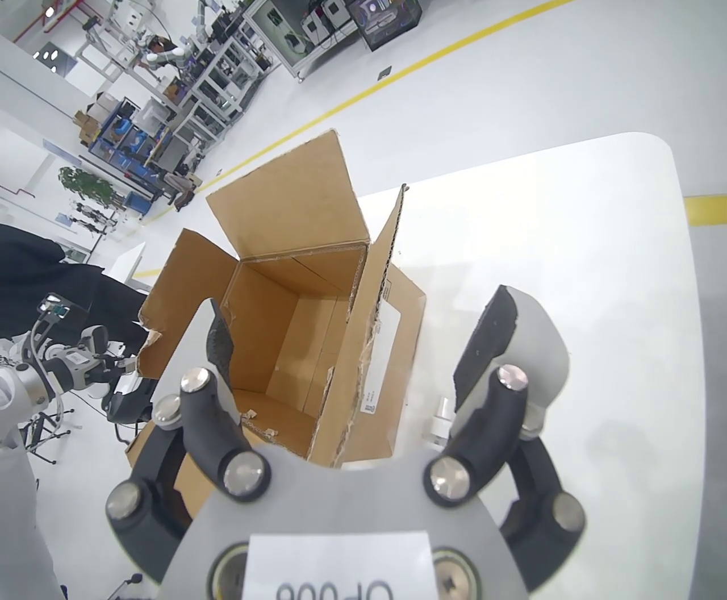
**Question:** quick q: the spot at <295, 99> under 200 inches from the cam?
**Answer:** Yes

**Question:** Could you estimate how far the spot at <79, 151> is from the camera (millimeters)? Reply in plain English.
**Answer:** Looking through the camera, the spot at <79, 151> is about 4511 millimeters away.

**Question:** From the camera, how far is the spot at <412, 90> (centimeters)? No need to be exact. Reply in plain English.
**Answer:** The spot at <412, 90> is at a depth of 177 centimeters.

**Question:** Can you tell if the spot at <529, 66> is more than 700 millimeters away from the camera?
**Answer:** Yes

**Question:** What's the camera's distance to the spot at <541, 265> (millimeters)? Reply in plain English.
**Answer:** The z-distance from the camera to the spot at <541, 265> is 335 millimeters.

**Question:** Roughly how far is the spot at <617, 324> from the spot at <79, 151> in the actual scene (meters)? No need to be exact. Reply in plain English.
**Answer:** Taking depth into account, the spot at <617, 324> and the spot at <79, 151> are 7.15 meters apart.

